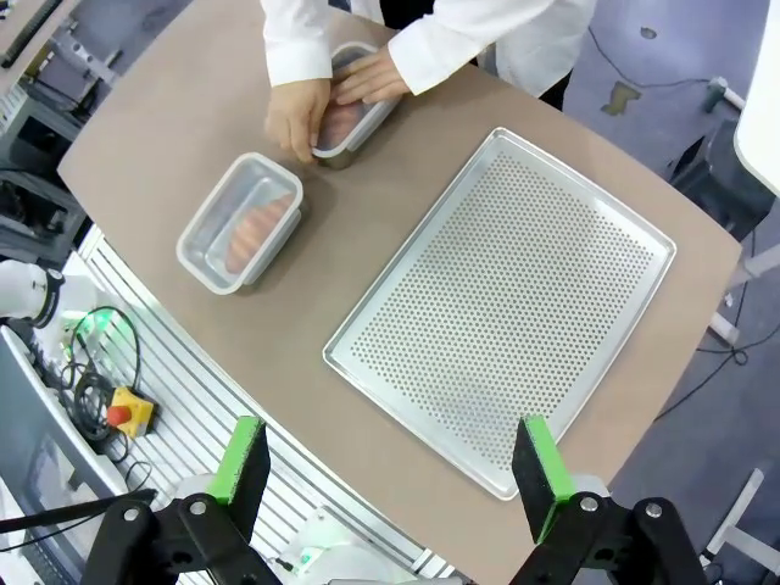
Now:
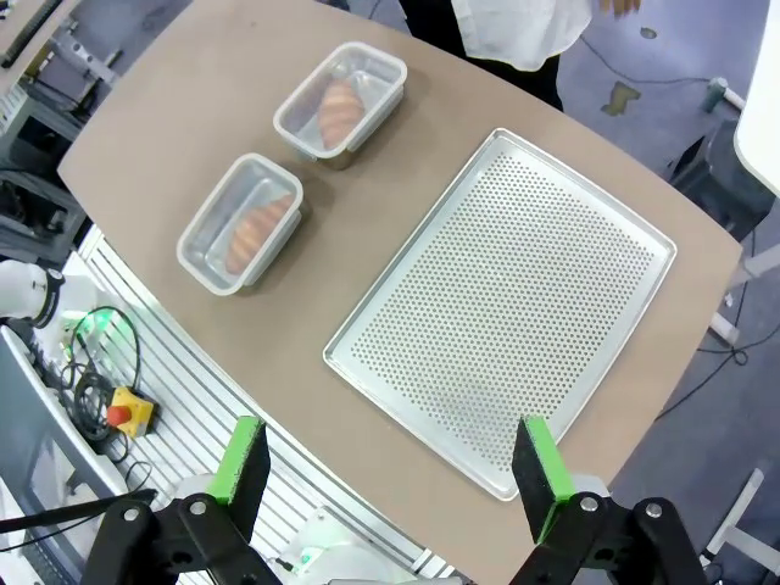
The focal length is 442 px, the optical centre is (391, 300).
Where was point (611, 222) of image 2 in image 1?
[610, 221]
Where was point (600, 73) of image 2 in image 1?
[600, 73]
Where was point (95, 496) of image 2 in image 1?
[95, 496]
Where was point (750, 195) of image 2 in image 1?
[750, 195]
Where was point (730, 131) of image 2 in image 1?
[730, 130]
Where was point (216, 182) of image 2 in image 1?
[216, 181]
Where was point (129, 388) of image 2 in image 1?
[129, 388]
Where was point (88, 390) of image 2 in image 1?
[88, 390]
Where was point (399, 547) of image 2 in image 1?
[399, 547]
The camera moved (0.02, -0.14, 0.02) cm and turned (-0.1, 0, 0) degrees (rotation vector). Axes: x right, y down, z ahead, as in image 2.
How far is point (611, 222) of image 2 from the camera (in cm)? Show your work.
Match in image 1: (610, 221)
Lens distortion: too large to triangulate
Depth by eye ≈ 54.0 cm
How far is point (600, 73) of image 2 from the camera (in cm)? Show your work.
Match in image 1: (600, 73)
Lens distortion: too large to triangulate
Depth by eye ≈ 149.9 cm
